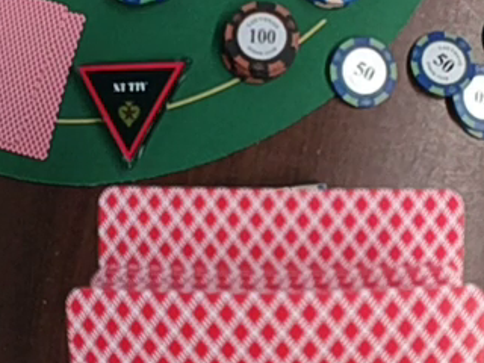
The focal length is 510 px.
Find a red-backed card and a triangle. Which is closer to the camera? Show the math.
Red-backed card: pixel (210, 239), depth ≈ 8.2 cm
Triangle: pixel (129, 94), depth ≈ 26.8 cm
Compare the depths: 8.2 < 26.8
Answer: red-backed card
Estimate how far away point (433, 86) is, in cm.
27.9
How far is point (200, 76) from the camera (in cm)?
28.0
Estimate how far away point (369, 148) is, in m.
0.28
